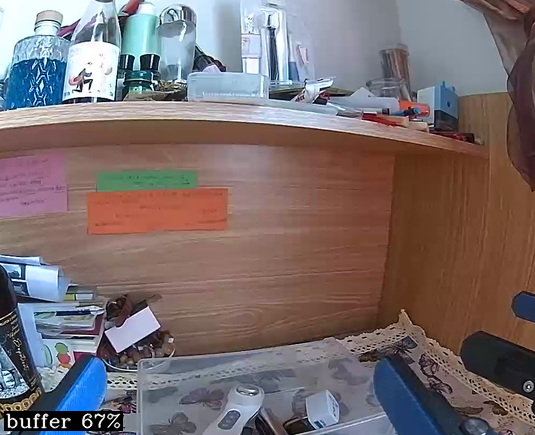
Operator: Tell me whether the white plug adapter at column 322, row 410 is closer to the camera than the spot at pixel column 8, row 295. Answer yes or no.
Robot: no
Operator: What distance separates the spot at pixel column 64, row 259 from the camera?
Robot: 411 mm
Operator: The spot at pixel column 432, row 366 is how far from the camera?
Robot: 451 mm
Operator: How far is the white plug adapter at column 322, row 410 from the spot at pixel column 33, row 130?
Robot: 406 mm
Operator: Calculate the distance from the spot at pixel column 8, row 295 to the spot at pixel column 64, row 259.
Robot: 172 mm
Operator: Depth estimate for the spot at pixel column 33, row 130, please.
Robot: 227 mm
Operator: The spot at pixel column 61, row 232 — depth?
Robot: 406 mm
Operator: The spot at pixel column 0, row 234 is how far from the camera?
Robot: 366 mm
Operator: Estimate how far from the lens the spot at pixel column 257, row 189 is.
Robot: 506 mm
